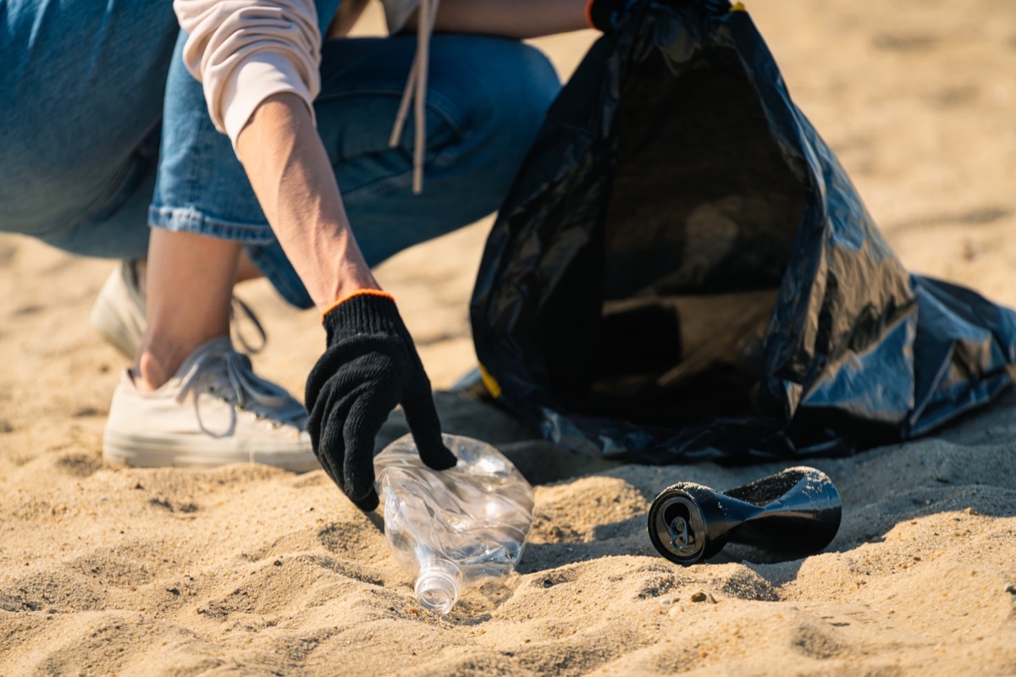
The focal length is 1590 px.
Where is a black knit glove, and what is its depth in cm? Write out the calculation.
Pixel: (369, 393)
Edges: (369, 293), (369, 509)
Span in pixels = 509 - 293 = 216 px
Physical span ≈ 15.4 cm
Distance = focal length * physical span / span in pixels = 1590 * 15.4 / 216 = 113.4 cm
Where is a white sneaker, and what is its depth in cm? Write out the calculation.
Pixel: (208, 417)
Edges: (108, 417), (306, 419)
Span in pixels = sqrt((306 - 108)^2 + (419 - 417)^2) = 198 px
Physical span ≈ 16.9 cm
Distance = focal length * physical span / span in pixels = 1590 * 16.9 / 198 = 135.7 cm
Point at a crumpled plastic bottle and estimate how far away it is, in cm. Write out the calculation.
Pixel: (453, 518)
Edges: (411, 437), (483, 583)
Span in pixels = sqrt((483 - 411)^2 + (583 - 437)^2) = 163 px
Physical span ≈ 12.0 cm
Distance = focal length * physical span / span in pixels = 1590 * 12.0 / 163 = 117.1 cm
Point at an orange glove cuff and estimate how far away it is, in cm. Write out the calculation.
Pixel: (355, 294)
Edges: (321, 310), (386, 291)
Span in pixels = sqrt((386 - 321)^2 + (310 - 291)^2) = 68 px
Physical span ≈ 4.8 cm
Distance = focal length * physical span / span in pixels = 1590 * 4.8 / 68 = 112.2 cm
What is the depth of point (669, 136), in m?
1.46
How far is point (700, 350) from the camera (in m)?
1.57
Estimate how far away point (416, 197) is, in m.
1.51
